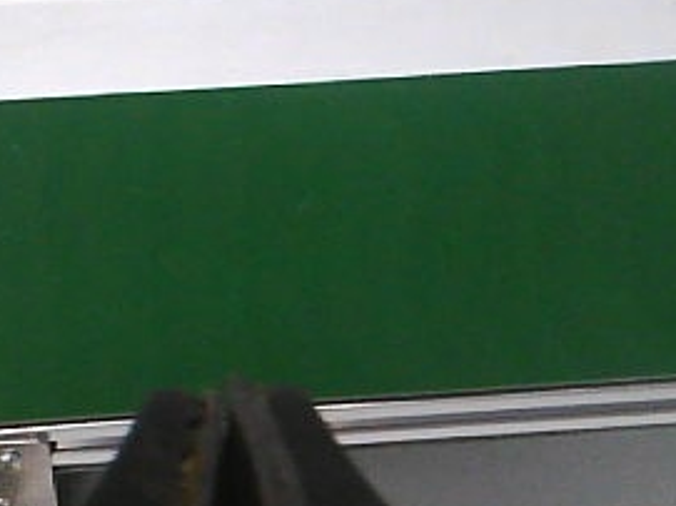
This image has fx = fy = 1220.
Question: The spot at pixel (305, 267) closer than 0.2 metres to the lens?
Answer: no

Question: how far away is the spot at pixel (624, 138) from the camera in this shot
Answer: 45.7 centimetres

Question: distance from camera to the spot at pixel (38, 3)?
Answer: 61.4 centimetres

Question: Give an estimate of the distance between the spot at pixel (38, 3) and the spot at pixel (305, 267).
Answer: 28.5 centimetres

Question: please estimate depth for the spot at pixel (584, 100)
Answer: 47.1 centimetres

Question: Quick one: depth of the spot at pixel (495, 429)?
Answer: 38.4 centimetres

